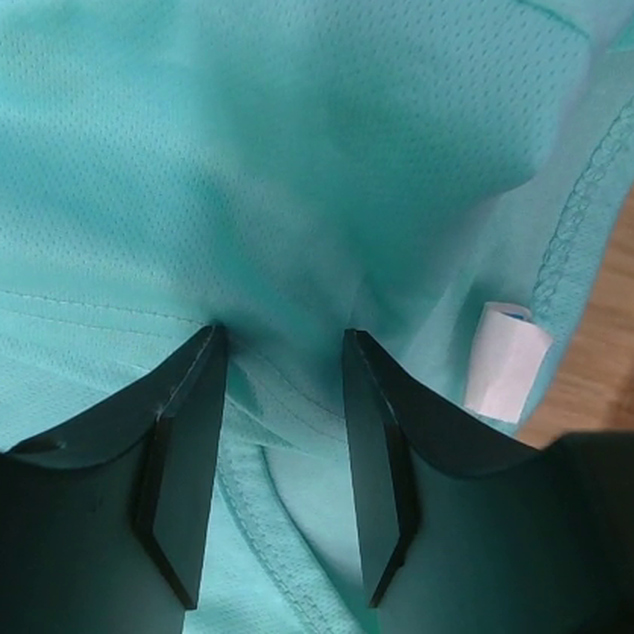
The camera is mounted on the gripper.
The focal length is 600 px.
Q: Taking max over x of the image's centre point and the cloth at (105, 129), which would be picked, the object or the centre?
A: the centre
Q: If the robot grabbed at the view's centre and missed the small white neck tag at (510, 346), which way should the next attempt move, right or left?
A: right
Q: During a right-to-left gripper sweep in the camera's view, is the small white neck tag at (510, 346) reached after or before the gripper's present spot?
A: before
